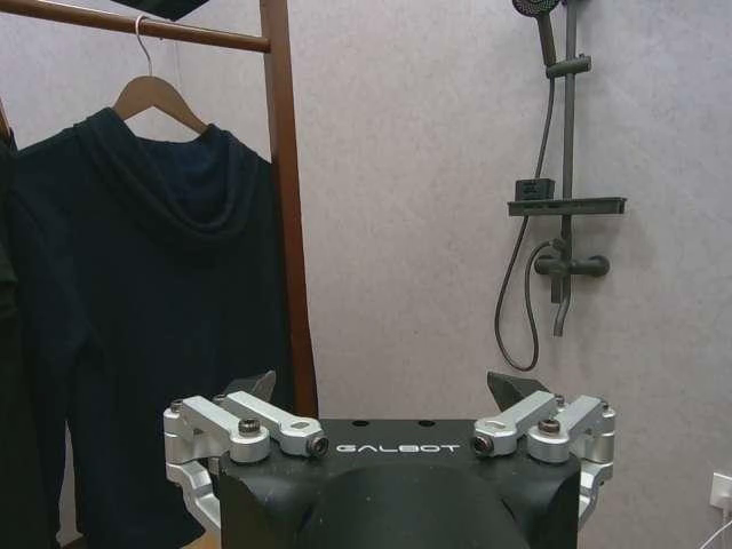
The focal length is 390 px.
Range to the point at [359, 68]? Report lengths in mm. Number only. 1403
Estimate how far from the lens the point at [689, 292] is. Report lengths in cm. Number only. 93.7
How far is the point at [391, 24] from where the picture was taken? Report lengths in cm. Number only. 130.2
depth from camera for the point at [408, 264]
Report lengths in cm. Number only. 140.0
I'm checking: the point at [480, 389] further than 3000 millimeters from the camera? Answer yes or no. No
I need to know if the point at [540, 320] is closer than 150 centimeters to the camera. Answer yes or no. Yes
